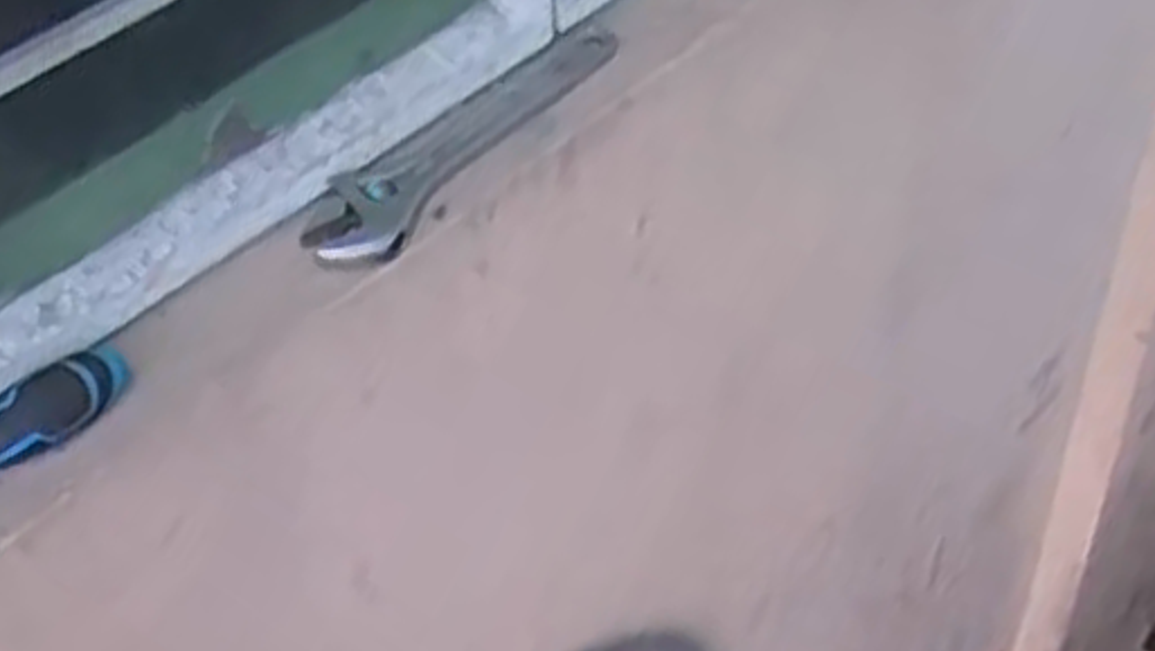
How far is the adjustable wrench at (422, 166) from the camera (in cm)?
82.7
